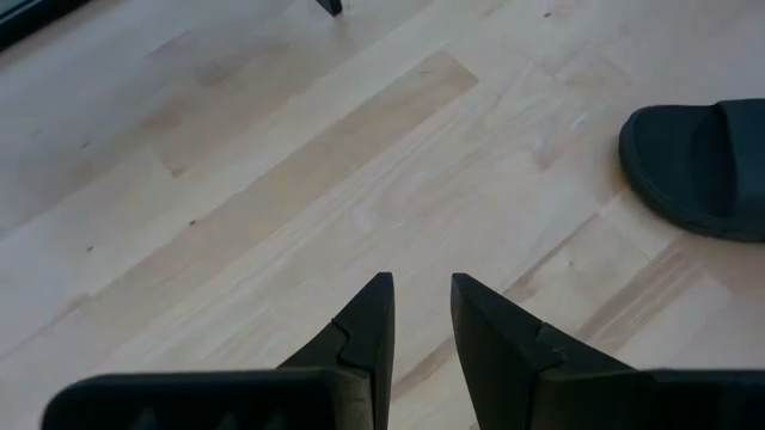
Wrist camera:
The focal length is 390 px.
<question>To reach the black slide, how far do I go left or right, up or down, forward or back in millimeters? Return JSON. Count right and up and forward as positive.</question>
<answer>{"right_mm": 207, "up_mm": 10, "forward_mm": 177}</answer>
